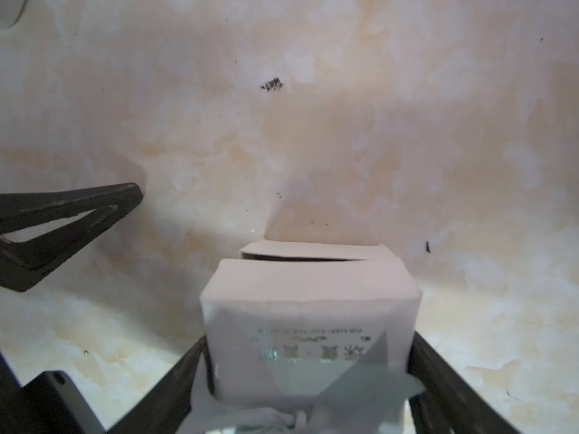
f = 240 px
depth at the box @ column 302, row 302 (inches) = 3.1
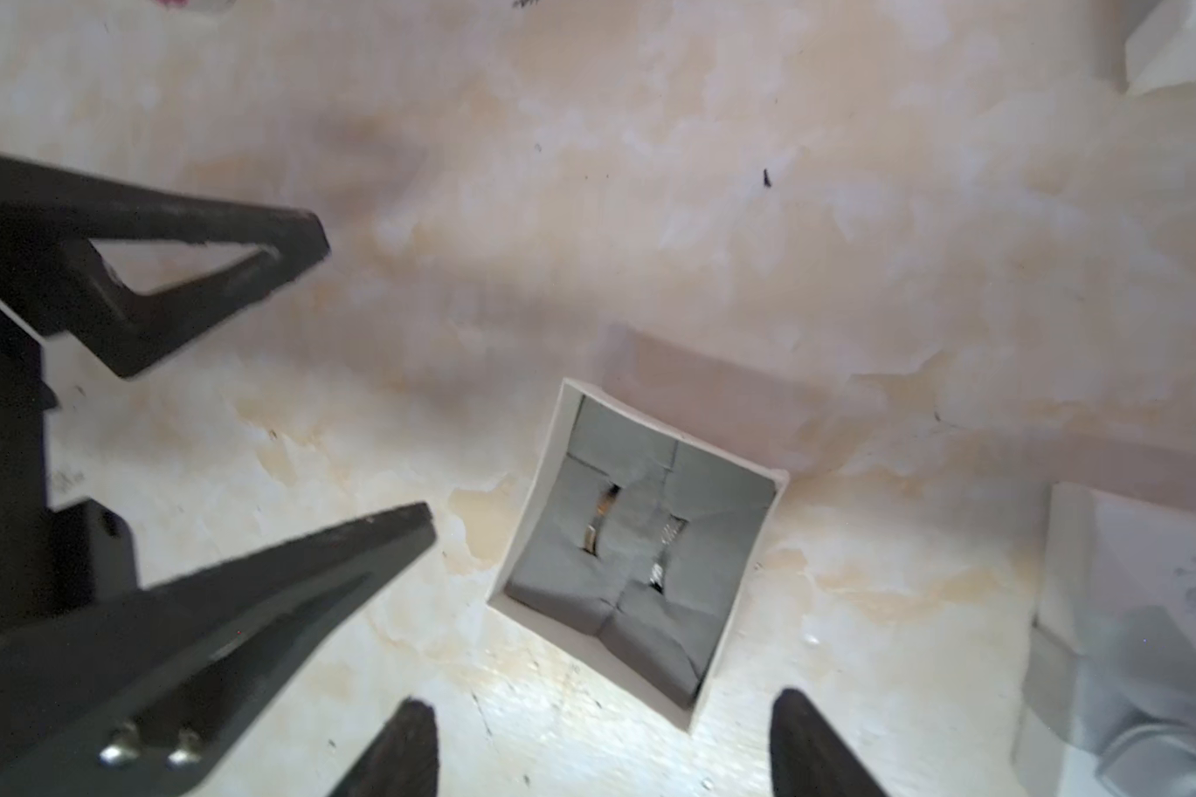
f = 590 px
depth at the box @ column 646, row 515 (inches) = 8.0
